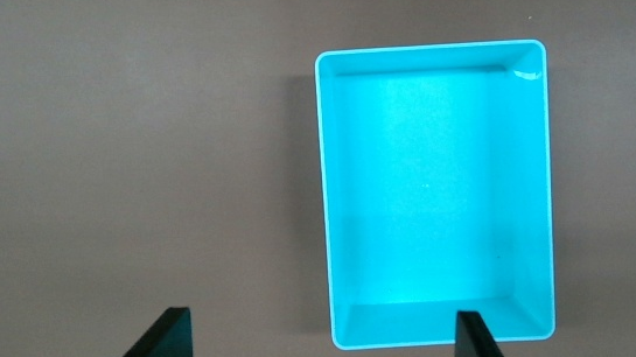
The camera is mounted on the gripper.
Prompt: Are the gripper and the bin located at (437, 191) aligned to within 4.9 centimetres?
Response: no

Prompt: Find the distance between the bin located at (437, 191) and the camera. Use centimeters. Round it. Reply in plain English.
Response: 57 centimetres or so.

